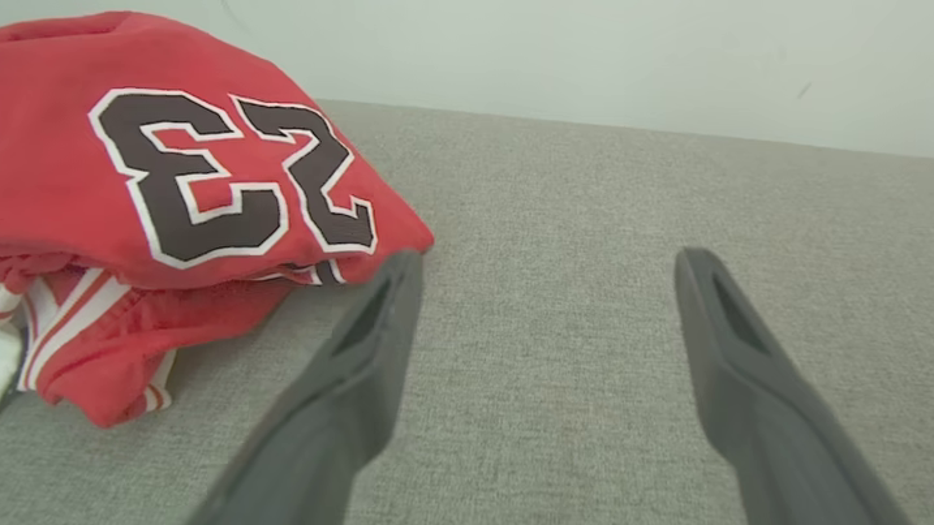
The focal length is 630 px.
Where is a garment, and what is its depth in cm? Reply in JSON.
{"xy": [108, 163], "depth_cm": 19.9}
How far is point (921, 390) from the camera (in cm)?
25.5
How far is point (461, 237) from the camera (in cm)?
31.8
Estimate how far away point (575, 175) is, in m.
0.386
